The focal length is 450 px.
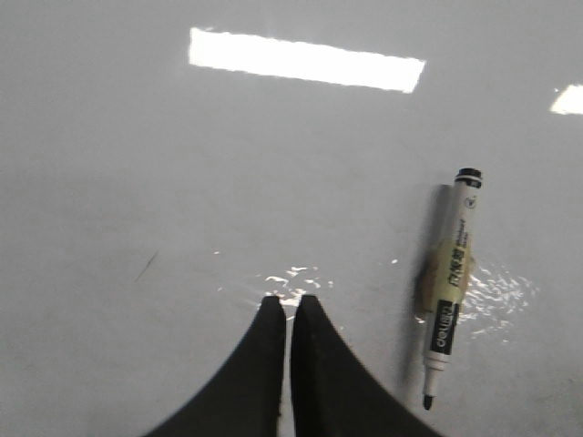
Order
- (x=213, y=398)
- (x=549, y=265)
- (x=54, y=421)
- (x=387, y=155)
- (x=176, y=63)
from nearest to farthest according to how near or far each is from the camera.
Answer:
(x=213, y=398)
(x=54, y=421)
(x=176, y=63)
(x=387, y=155)
(x=549, y=265)

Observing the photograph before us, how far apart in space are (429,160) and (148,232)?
17.9 centimetres

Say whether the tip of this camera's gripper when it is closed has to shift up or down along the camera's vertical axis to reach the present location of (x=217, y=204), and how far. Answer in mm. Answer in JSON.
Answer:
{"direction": "up", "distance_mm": 31}

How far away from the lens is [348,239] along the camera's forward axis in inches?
10.62

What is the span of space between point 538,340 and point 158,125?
27.7cm

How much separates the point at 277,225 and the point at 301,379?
0.163m

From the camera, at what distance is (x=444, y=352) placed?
24.8cm

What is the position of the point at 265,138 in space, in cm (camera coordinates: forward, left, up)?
(26.2, 1.6, 3.6)

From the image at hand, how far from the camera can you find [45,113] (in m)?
0.228

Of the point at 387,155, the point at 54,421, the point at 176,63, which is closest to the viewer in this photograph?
the point at 54,421

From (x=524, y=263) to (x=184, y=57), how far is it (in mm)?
254

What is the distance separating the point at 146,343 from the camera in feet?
0.754

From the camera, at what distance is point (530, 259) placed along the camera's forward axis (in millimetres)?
306

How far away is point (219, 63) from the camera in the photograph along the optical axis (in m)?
0.258

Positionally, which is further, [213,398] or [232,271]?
[232,271]

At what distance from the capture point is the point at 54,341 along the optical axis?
0.714 ft

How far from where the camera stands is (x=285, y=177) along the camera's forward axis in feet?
0.861

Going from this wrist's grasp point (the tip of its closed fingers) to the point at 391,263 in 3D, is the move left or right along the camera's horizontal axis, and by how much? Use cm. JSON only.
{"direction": "right", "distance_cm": 6.1}

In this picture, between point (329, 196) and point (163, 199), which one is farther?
point (329, 196)

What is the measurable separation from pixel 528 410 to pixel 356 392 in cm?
27.9

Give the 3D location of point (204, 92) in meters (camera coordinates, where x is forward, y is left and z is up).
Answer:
(0.254, 0.049, 0.061)

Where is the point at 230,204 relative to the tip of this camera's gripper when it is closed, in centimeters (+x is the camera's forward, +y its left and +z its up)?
(13.5, 3.4, 3.1)

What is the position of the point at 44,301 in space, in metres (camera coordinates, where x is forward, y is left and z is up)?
(0.218, 0.119, -0.049)

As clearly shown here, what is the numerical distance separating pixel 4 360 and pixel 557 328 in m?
0.328

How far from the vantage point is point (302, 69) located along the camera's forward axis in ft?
0.896

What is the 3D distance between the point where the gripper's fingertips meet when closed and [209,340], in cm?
13.7
